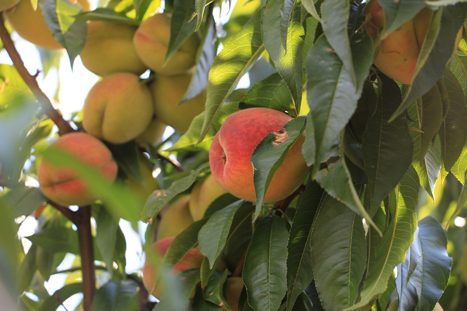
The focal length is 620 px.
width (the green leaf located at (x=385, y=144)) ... 3.4 cm
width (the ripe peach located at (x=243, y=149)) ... 7.6 cm
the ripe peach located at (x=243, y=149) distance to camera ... 48.4 cm
